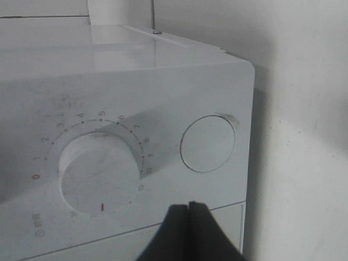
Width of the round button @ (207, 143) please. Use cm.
3.4 cm or so.

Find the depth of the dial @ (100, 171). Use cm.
14.8 cm.

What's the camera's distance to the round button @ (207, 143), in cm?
The round button @ (207, 143) sits about 18.5 cm away.

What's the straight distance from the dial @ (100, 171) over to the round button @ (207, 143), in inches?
About 2.5 in.

